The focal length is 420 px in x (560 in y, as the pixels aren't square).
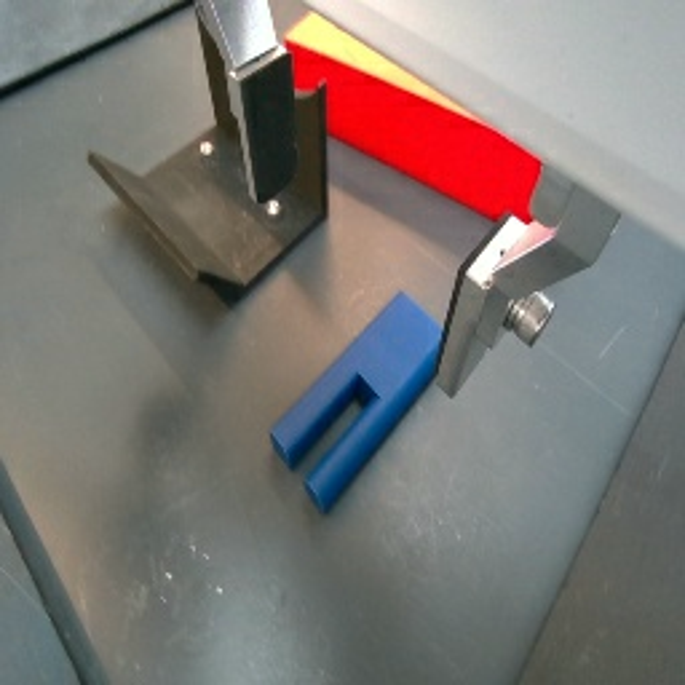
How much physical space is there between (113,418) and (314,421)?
0.365ft

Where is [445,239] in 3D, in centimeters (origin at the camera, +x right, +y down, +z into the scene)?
(7.6, -5.3, 28.7)

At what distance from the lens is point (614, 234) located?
290 mm

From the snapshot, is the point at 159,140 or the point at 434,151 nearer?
the point at 434,151

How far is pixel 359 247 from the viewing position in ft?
0.930

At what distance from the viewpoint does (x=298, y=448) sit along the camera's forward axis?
0.674ft

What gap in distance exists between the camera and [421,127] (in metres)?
0.289

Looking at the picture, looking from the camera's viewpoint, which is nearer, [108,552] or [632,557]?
[632,557]

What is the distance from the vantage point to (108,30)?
0.403 metres

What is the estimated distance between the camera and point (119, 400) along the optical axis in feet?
0.757

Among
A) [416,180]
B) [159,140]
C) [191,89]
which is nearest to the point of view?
[416,180]

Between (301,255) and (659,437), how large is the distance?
21.2cm

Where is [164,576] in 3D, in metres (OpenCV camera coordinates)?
(-0.078, 0.080, 0.190)

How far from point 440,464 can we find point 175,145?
0.275 metres

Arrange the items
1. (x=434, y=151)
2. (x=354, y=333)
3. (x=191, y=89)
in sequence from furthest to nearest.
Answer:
(x=191, y=89)
(x=434, y=151)
(x=354, y=333)

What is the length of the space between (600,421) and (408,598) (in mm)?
130

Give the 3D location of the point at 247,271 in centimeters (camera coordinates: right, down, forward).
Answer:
(-5.5, -3.4, 26.4)

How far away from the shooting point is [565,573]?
0.623ft

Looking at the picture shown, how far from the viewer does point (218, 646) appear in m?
0.177

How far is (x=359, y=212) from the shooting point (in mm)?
299

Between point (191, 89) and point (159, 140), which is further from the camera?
point (191, 89)

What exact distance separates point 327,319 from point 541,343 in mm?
129

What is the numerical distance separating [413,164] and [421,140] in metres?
0.017
